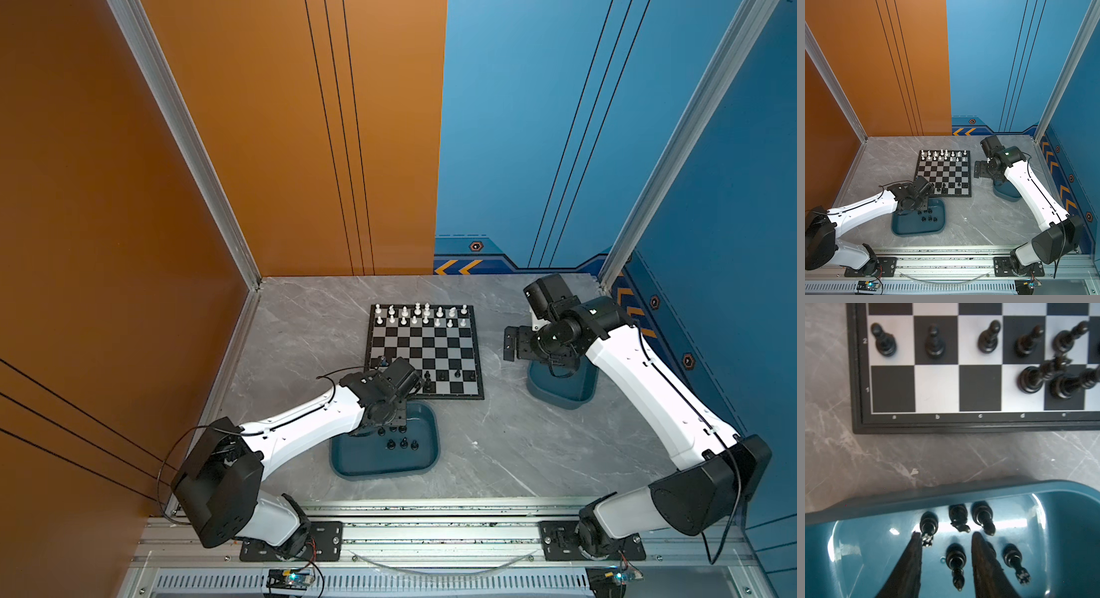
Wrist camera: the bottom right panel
**Question:** Please report the left/right offset of the tray at pixel [1074, 485] from the gripper.
**Answer:** right by 7.6 cm

**Question:** What is the projected distance from the fingertips to the tray at pixel [1074, 485] along the approach direction?
**Answer:** around 1.5 cm

**Question:** How far is the tray at pixel [1074, 485] from the tool's pointing line, up or down, in the wrist camera image?
**Answer:** up by 2.5 cm

